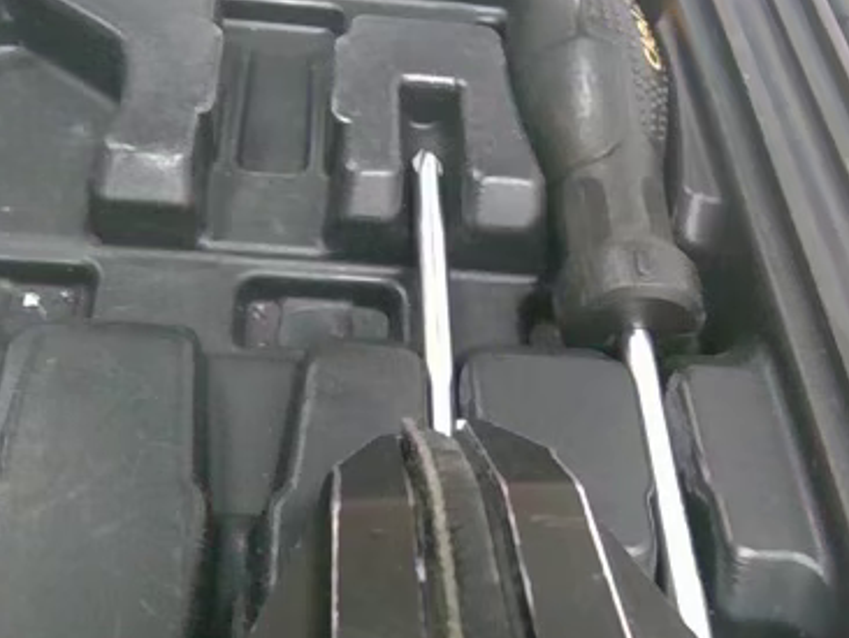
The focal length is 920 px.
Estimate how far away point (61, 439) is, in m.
0.10
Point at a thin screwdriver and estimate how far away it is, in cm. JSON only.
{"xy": [430, 170], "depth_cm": 13.7}
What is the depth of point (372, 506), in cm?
7.7
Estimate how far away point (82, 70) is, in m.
0.15
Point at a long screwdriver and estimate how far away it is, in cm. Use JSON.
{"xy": [590, 77], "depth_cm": 13.8}
